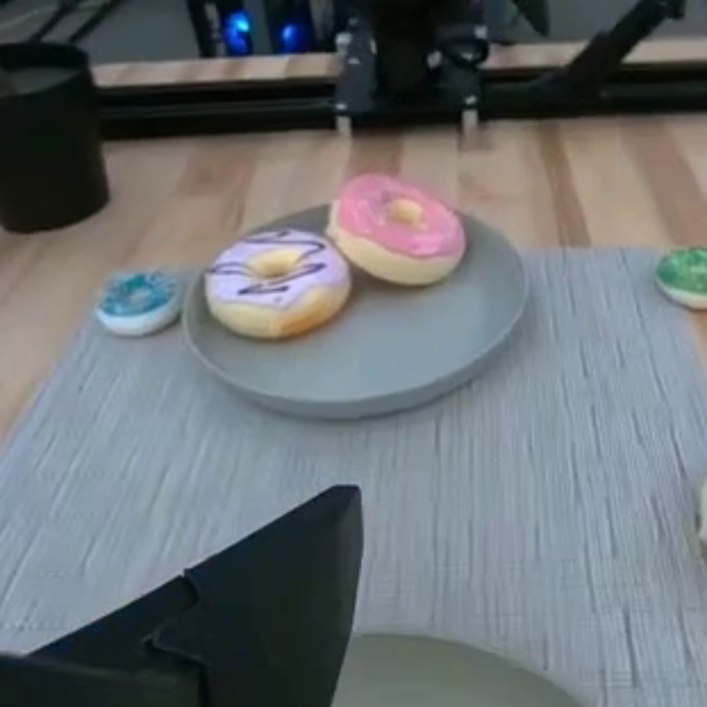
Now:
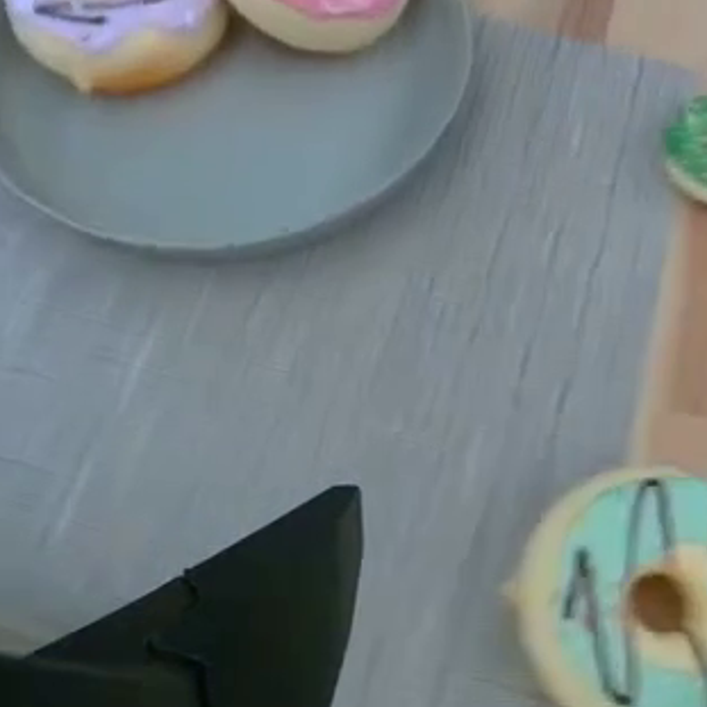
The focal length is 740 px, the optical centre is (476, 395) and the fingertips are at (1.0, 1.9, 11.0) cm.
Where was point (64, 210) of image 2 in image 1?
[285, 394]
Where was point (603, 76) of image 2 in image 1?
[601, 260]
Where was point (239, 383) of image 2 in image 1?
[448, 476]
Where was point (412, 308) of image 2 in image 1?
[546, 408]
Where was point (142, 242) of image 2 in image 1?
[343, 399]
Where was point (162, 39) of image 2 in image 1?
[324, 292]
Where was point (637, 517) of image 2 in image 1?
out of view
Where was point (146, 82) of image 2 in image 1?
[312, 323]
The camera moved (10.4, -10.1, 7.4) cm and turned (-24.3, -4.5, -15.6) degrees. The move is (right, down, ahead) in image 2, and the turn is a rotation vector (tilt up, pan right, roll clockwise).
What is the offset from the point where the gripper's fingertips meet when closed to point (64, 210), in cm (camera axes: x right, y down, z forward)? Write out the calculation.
Same point in image 1: (285, 394)
Lens distortion: small
With the camera's turn undone = (285, 394) rotated by (24.3, 4.5, 15.6) degrees = (382, 16)
Shift in x = 382 − 64 = 318 px
Pixels from centre = 382 − 476 = -94 px
Depth = (focal length × move right − pixels from centre × move ahead) / shift = (740 × 10.4 − (-94) × 7.4) / 318 = (7696 − (-695.6)) / 318 = 8391.6 / 318 = 26.4 cm
Right of the camera = (x − centre x) × depth / focal length = (64 − 476) × 26.4 / 740 = -14.7 cm
Down from the camera = (y − centre y) × depth / focal length = (210 − 395) × 26.4 / 740 = -6.6 cm
Offset = (right, down, depth) − fingertips = (-14.7, -6.6, 26.4) − (1.0, 1.9, 11.0) = (-15.7, -8.5, 15.4) cm
Between the fingers? no
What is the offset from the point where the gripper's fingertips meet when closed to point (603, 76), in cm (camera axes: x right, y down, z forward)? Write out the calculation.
Same point in image 1: (601, 260)
Lens distortion: small
With the camera's turn undone = (601, 260) rotated by (24.3, 4.5, 15.6) degrees = (778, -58)
Shift in x = 778 − 603 = 175 px
Pixels from centre = 778 − 476 = 302 px
Depth = (focal length × move right − pixels from centre × move ahead) / shift = (740 × 10.4 − 302 × 7.4) / 175 = (7696 − 2234.8) / 175 = 5461.2 / 175 = 31.2 cm
Right of the camera = (x − centre x) × depth / focal length = (603 − 476) × 31.2 / 740 = 5.4 cm
Down from the camera = (y − centre y) × depth / focal length = (76 − 395) × 31.2 / 740 = -13.4 cm
Offset = (right, down, depth) − fingertips = (5.4, -13.4, 31.2) − (1.0, 1.9, 11.0) = (4.4, -15.3, 20.2) cm
Between the fingers? no
